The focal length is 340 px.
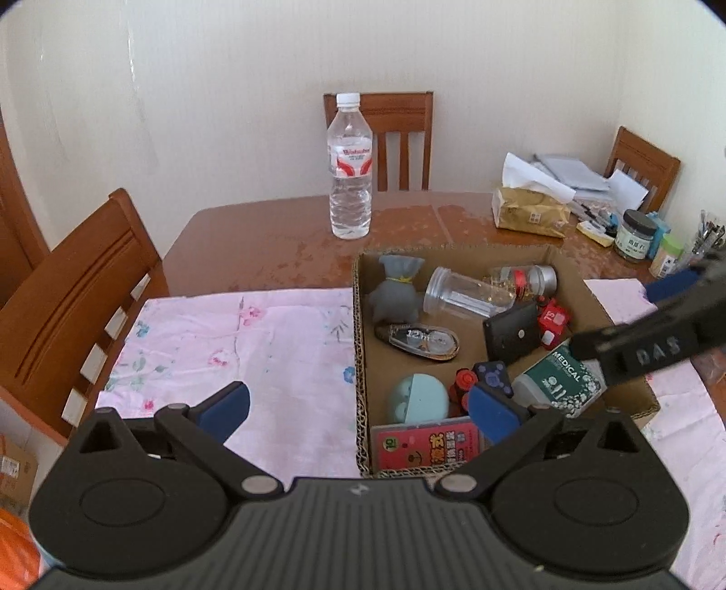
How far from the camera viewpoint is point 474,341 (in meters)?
0.341

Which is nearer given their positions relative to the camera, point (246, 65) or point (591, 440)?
point (591, 440)

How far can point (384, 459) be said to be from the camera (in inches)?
9.14

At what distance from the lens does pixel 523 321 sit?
302mm

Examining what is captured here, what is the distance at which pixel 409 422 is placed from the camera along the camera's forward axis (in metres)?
0.251

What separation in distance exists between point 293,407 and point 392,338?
117 millimetres

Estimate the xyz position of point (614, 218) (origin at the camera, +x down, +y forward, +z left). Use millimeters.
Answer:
(-182, 542, -536)

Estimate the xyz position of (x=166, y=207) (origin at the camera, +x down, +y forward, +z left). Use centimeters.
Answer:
(-42.9, 126.7, 84.2)

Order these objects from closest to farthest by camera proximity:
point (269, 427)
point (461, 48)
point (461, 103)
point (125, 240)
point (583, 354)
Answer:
point (583, 354)
point (269, 427)
point (125, 240)
point (461, 48)
point (461, 103)

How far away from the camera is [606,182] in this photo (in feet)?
3.303

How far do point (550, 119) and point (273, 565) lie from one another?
1.563 m

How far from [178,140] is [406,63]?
914mm

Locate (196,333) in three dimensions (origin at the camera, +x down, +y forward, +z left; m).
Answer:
(0.034, 0.374, 0.195)

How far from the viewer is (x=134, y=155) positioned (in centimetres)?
108.8

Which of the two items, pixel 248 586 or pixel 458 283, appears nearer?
pixel 248 586

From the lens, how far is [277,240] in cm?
52.9

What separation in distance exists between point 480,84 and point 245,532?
1.391 metres

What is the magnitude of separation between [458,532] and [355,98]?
1.558 feet

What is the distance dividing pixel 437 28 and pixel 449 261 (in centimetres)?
106.7

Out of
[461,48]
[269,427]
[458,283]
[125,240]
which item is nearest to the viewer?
[269,427]

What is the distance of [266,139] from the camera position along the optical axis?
3.717ft

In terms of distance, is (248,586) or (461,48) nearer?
(248,586)

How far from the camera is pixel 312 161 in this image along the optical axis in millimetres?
1210
